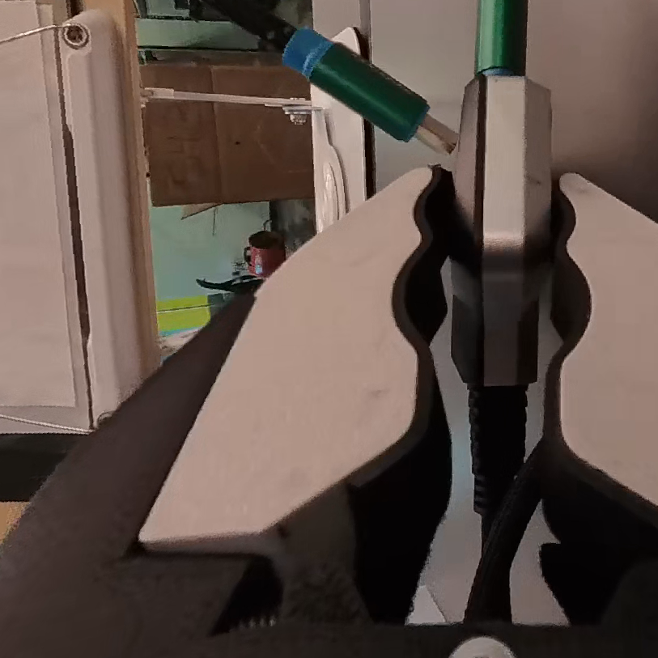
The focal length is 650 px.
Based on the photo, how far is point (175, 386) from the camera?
89 millimetres

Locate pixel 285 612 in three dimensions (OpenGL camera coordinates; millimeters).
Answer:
(-2, -24, -66)

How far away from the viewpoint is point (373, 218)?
11.0 cm

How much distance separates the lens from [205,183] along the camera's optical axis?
2.694 metres

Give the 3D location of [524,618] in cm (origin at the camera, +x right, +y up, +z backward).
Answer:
(6.7, -9.4, -22.3)

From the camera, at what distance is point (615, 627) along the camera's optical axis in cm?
5.6

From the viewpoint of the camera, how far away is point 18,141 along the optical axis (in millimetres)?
361

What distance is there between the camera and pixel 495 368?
0.120m

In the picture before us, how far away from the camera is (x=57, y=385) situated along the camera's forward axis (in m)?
0.396

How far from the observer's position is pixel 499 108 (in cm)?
11.0

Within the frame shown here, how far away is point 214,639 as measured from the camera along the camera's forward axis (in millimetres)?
61
